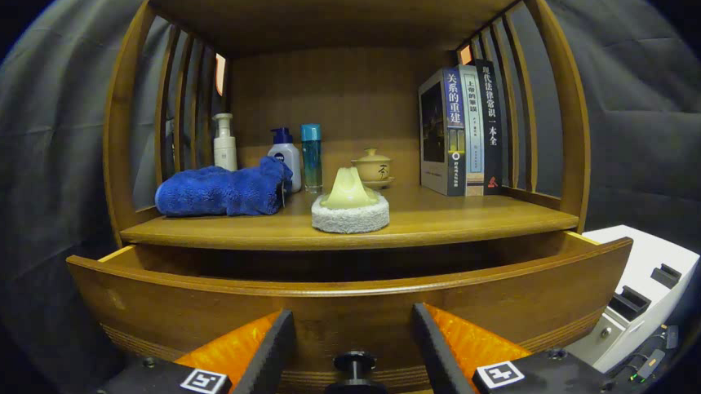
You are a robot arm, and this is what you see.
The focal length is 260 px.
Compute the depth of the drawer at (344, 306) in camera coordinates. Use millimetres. Approximately 142 mm.
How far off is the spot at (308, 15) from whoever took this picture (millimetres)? Approximately 365 mm.
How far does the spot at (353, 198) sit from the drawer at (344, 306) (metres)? Approximately 0.128 m.
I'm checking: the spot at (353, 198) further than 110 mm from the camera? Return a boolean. True
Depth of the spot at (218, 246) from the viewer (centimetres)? Approximately 22.4 cm.
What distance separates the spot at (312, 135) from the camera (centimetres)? Approximately 49.7 cm.
